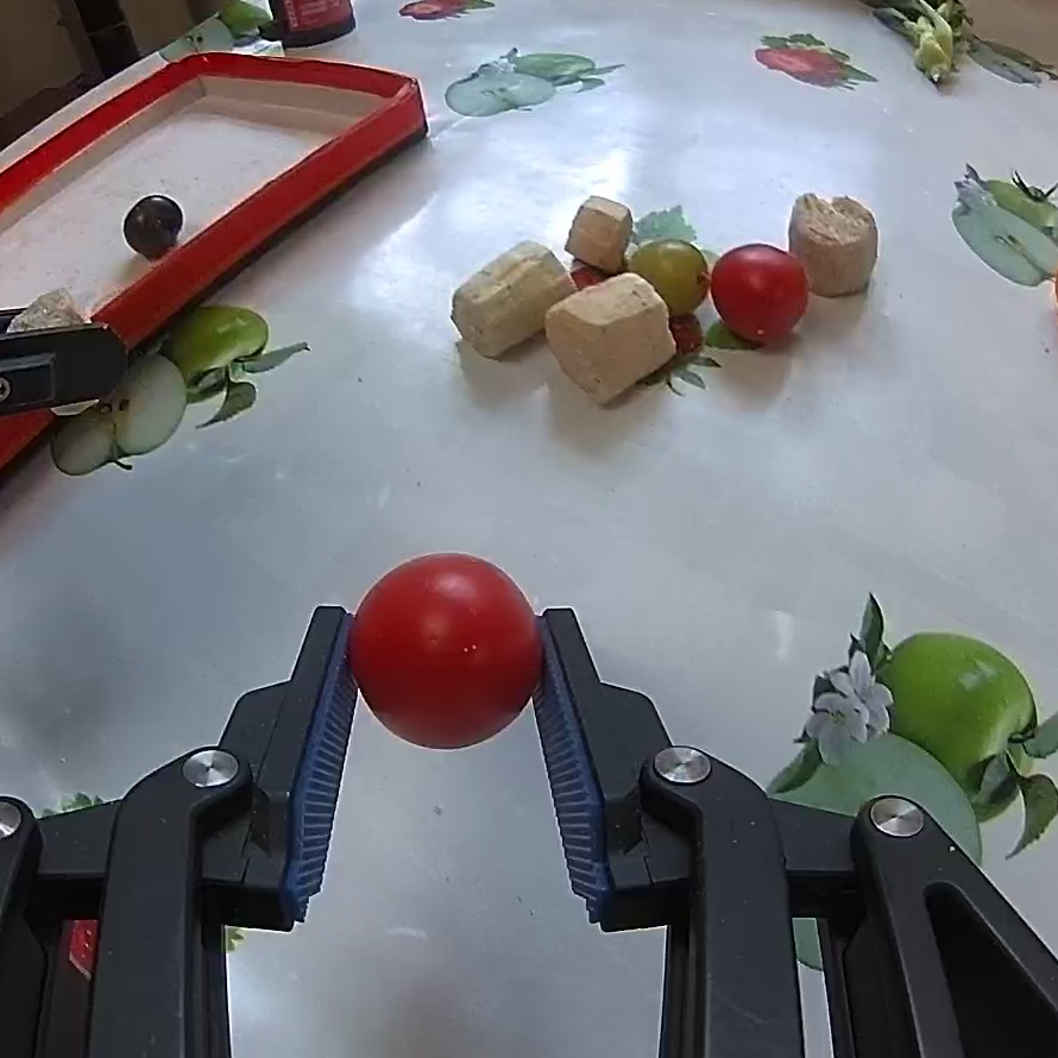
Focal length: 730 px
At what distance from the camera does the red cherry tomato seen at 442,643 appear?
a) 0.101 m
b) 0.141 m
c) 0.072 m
a)
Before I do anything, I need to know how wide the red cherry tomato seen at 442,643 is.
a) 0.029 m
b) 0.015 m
a)
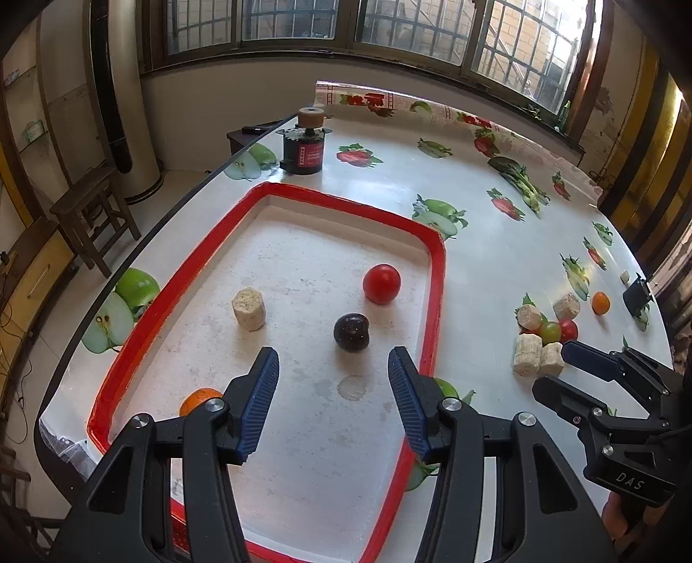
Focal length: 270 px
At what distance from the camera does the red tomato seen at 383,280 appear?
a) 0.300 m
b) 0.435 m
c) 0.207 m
c)
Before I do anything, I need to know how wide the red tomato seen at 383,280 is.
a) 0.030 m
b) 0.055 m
a)
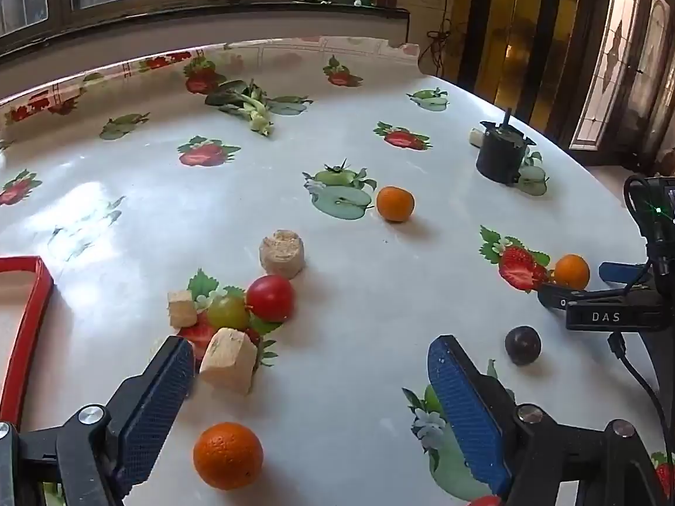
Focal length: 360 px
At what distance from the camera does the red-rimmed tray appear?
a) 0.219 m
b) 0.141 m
a)
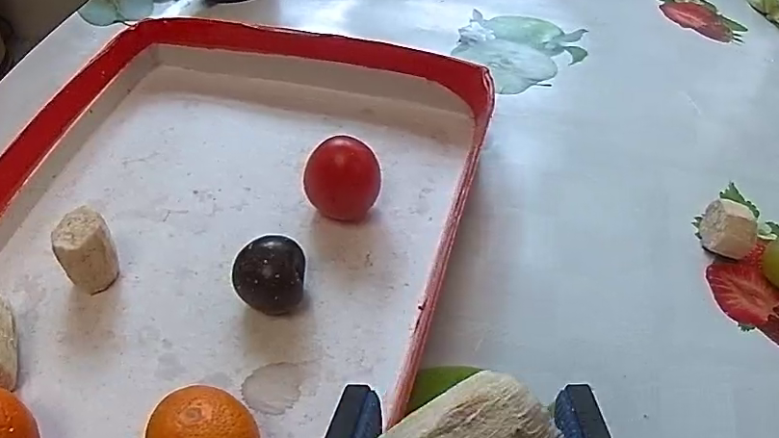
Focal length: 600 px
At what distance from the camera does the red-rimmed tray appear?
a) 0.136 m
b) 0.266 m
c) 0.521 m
b)
